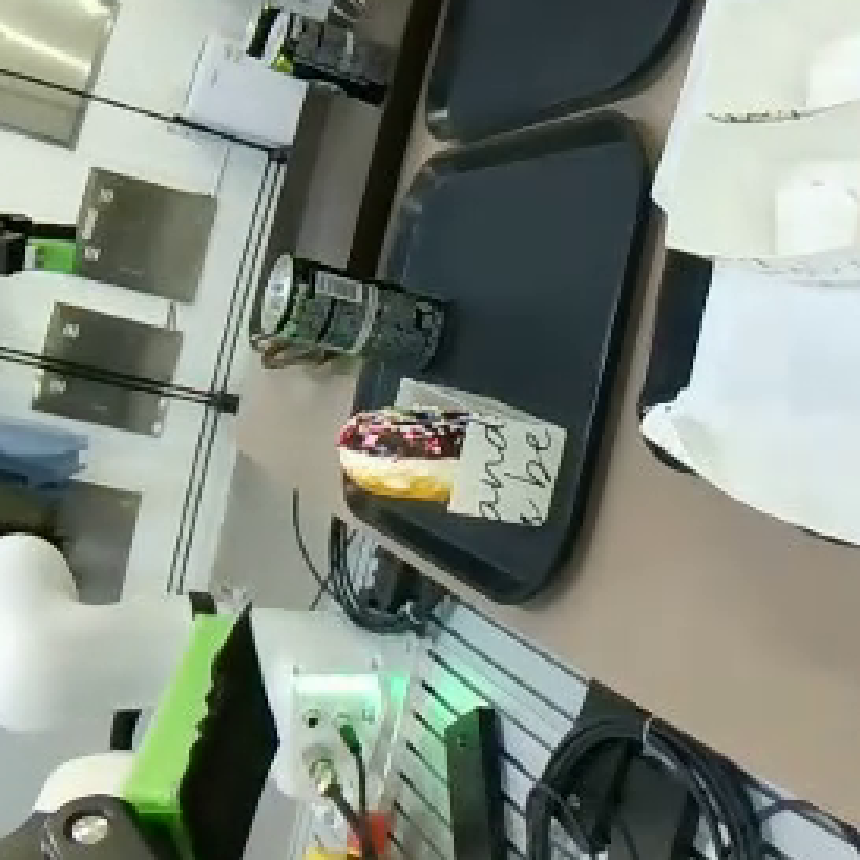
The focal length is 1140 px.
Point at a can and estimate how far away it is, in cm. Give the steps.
Pixel: (316, 307)
Opposite edges: (261, 295), (443, 331)
Span in the image = sqrt((443 - 261)^2 + (331 - 295)^2) = 186 px
Physical span ≈ 12.1 cm
Distance from the camera = focal length * physical span / span in the image = 1140 * 12.1 / 186 = 74.2 cm
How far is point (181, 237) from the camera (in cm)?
398.3
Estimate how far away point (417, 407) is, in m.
0.609
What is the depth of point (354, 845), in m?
0.953
